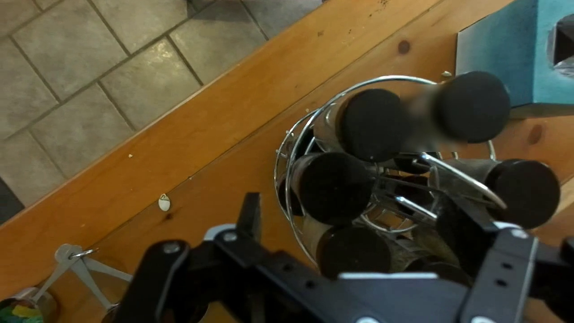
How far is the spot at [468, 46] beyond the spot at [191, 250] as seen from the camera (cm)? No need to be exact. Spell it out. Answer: thirty centimetres
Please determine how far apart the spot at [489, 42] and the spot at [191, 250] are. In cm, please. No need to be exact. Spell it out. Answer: forty-one centimetres
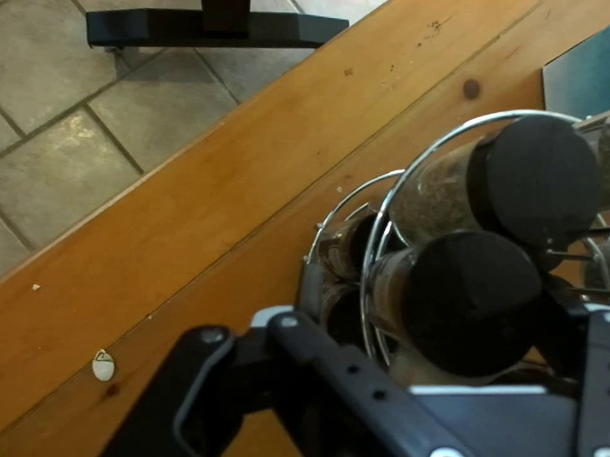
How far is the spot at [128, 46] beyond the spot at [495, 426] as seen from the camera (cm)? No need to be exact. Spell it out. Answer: one hundred four centimetres
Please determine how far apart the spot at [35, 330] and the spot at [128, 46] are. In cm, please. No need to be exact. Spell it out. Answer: ninety-six centimetres
